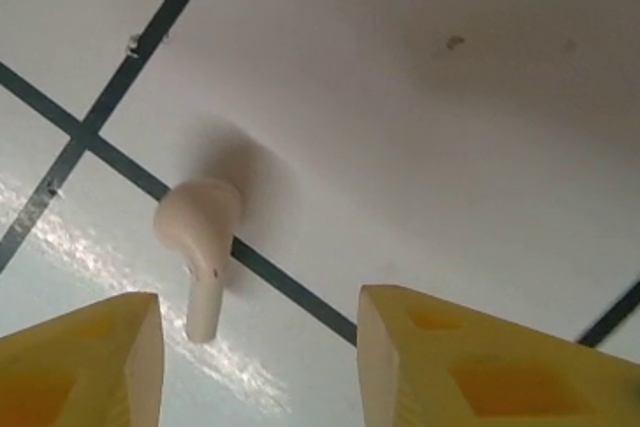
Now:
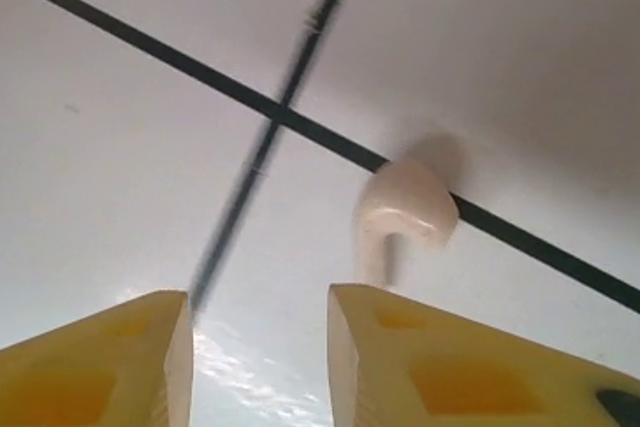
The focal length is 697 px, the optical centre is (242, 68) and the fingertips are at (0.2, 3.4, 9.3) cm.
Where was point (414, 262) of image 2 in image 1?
[193, 301]
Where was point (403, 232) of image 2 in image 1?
[190, 266]
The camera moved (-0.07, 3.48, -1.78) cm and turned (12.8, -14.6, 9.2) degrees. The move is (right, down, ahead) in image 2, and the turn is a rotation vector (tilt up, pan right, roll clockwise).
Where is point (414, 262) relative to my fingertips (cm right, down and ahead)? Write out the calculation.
Match in image 1: (193, 301)
Lens distortion: small
Corrected for the turn = (193, 301) rotated by (-12.8, 14.6, -9.2) degrees = (434, 490)
Disparity in y = 490 - 262 = 228 px
Pixels from centre = 490 - 68 = 422 px
Depth = (focal length · move down - pixels from centre · move ahead) / disparity = (697 · 3.48 - 422 · (-1.78)) / 228 = (2425.56 - (-751.16)) / 228 = 3176.72 / 228 = 13.9 cm
Right of the camera = (x - centre x) · depth / focal length = (414 - 242) · 13.9 / 697 = 3.4 cm
Down from the camera = (y - centre y) · depth / focal length = (262 - 68) · 13.9 / 697 = 3.9 cm
From the fingertips = (right, down, depth) - fingertips = (3.4, 3.9, 13.9) - (0.2, 3.4, 9.3) = (3.2, 0.5, 4.6) cm
Would the fingertips close on that exact spot? no
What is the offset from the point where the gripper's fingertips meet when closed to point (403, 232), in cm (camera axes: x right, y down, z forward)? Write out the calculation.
Match in image 1: (190, 266)
Lens distortion: small
Corrected for the turn = (190, 266) rotated by (-12.8, 14.6, -9.2) degrees = (423, 447)
Disparity in y = 447 - 232 = 215 px
Pixels from centre = 447 - 68 = 379 px
Depth = (focal length · move down - pixels from centre · move ahead) / disparity = (697 · 3.48 - 379 · (-1.78)) / 215 = (2425.56 - (-674.62)) / 215 = 3100.18 / 215 = 14.4 cm
Right of the camera = (x - centre x) · depth / focal length = (403 - 242) · 14.4 / 697 = 3.3 cm
Down from the camera = (y - centre y) · depth / focal length = (232 - 68) · 14.4 / 697 = 3.4 cm
From the fingertips = (right, down, depth) - fingertips = (3.3, 3.4, 14.4) - (0.2, 3.4, 9.3) = (3.1, 0.0, 5.1) cm
Would the fingertips close on that exact spot? no
